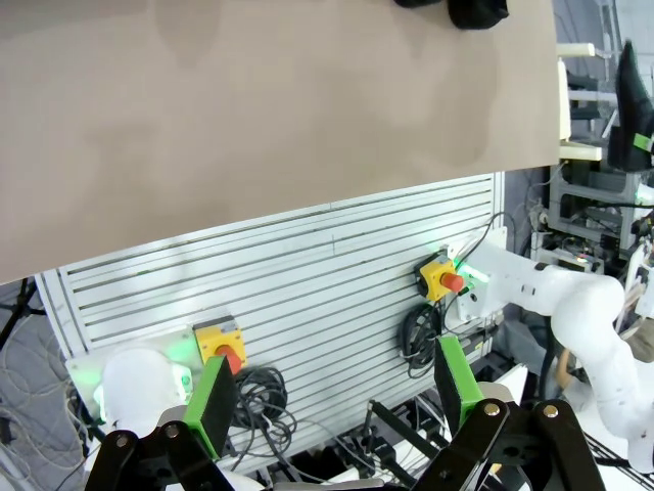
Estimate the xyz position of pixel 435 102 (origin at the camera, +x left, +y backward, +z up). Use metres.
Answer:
(-0.173, -0.562, 0.244)

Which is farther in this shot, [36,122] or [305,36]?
[305,36]

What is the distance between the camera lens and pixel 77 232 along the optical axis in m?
0.36

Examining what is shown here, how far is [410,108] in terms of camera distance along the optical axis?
54.0 centimetres

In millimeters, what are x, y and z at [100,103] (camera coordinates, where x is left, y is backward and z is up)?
(256, -335, 164)

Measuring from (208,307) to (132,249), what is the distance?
0.17 m

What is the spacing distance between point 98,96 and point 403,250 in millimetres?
644

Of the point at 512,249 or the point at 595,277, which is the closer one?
the point at 595,277

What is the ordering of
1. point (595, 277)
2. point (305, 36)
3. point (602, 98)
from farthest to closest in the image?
point (602, 98), point (595, 277), point (305, 36)

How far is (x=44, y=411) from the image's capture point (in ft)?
3.64

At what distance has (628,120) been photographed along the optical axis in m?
0.48

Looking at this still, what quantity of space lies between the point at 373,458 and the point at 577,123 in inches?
112.12

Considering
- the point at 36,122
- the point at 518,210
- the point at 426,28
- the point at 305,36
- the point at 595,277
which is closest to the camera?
the point at 36,122

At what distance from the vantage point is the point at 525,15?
0.62 metres

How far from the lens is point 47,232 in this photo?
34.0cm

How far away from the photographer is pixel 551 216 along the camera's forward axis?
2.29 meters

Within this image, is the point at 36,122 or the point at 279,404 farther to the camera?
the point at 279,404

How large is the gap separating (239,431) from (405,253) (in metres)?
0.52

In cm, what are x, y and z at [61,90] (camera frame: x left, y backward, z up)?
(29.8, -30.6, 17.8)

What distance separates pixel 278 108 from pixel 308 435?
71.0 cm

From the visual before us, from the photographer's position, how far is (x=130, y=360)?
0.52m

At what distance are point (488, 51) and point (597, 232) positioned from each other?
6.771 ft

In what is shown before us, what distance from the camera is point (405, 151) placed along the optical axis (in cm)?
55.7
